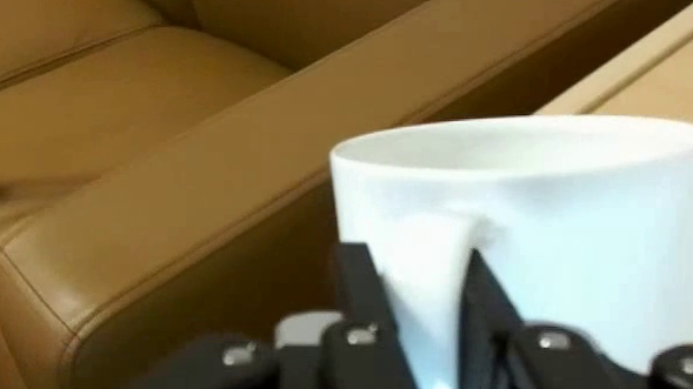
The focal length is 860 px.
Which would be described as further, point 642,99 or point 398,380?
point 642,99

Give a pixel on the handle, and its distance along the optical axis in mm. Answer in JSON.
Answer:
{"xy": [432, 275], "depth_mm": 155}

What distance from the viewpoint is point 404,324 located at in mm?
153

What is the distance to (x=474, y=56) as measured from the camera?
59.2 centimetres

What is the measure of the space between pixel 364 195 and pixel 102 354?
0.301m

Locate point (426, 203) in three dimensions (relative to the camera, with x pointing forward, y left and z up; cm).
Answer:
(16.9, -1.5, -0.2)

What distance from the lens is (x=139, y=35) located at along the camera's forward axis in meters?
1.156

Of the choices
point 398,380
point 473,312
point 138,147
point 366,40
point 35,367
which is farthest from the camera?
point 138,147

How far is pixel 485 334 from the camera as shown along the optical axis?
13.9 cm

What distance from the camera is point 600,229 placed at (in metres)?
0.172

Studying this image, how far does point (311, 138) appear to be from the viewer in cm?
53.2

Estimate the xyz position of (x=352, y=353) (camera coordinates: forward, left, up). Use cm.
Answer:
(12.3, -0.1, -2.3)

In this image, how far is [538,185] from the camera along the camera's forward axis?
0.168m

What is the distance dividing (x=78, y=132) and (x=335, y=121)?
1.583ft

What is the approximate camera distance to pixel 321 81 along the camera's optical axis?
57.9 centimetres

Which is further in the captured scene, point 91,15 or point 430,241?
point 91,15

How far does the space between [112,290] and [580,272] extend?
318mm
